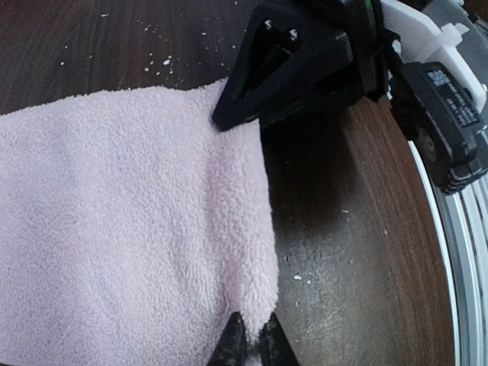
Input: Would a gripper nudging the small label @ (465, 112) straight to the image's vertical midline push it left or right?
A) left
B) right
Output: A) left
Input: In the camera view, which side of the small label @ (465, 112), right or left, faces toward the gripper?
A) left
B) right
Output: A) left
